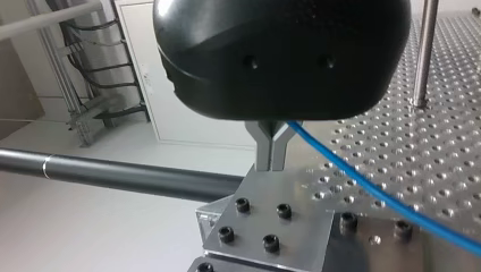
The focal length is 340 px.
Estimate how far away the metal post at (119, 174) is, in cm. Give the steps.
Real span ~ 2.7 cm
Edges: (118, 188), (121, 162)
Span in pixels = sqrt((121 - 118)**2 + (188 - 162)**2) = 26 px
Distance = focal length * real span / span in pixels = 340 * 2.7 / 26 = 35.3 cm
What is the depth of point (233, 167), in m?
1.554
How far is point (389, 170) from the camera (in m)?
0.263
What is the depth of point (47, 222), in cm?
143.4
